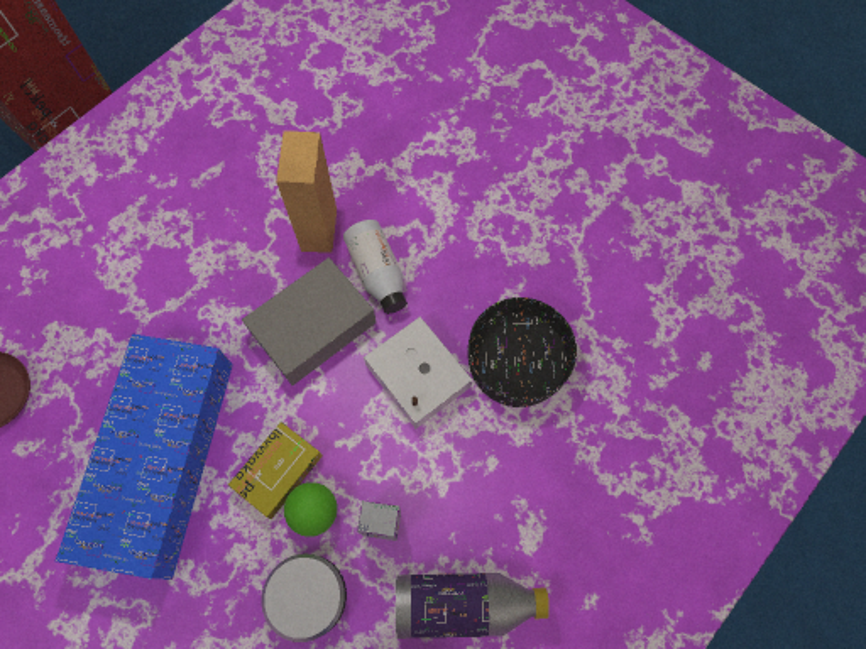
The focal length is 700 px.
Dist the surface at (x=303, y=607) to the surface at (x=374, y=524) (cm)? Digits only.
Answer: 11.4
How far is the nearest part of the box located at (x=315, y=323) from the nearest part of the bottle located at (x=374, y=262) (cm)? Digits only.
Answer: 1.2
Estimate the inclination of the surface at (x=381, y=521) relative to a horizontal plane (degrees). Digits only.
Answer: 0
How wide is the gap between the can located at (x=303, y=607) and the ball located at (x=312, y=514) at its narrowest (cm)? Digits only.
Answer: 1.7
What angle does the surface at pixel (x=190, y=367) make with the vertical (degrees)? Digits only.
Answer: 90
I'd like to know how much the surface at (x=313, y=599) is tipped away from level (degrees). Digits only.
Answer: 0
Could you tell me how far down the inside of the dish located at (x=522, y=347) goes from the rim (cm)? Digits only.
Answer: 4.0
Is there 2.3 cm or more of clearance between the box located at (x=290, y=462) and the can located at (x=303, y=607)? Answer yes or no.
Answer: yes
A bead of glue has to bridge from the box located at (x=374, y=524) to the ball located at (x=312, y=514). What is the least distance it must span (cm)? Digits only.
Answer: 2.9
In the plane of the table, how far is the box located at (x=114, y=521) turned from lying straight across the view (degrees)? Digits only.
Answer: 80
